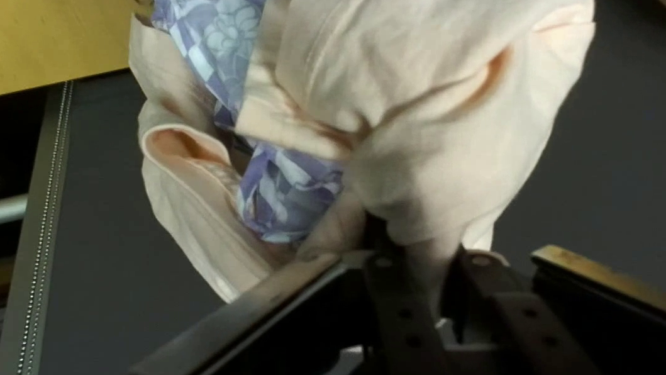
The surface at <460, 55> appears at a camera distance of 12.3 cm.
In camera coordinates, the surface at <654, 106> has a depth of 64.1 cm.
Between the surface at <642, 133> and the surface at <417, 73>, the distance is 63.4 cm.
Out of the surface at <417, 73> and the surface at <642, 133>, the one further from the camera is the surface at <642, 133>.
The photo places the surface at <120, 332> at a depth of 56.0 cm.
